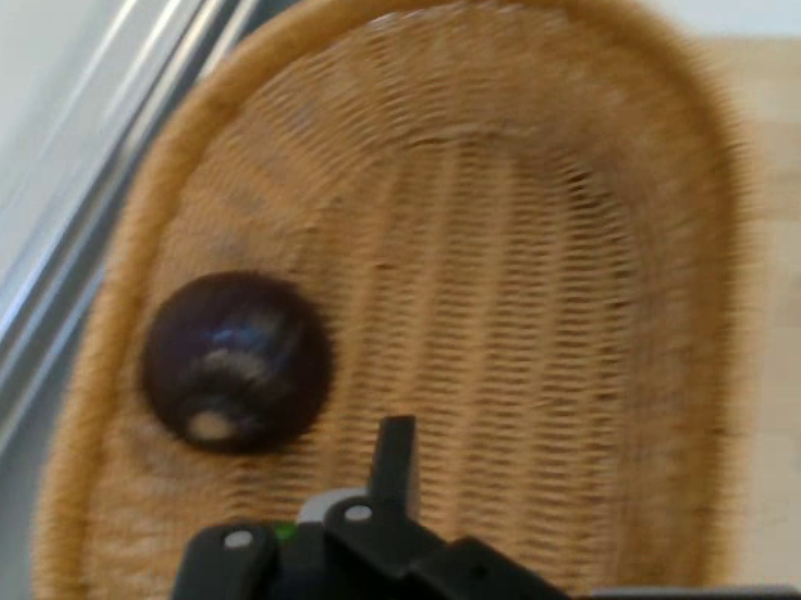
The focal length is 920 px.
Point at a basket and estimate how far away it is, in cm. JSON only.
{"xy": [474, 150], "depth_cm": 45.7}
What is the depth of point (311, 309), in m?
0.39
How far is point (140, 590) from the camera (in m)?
0.39
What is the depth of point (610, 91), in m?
0.42
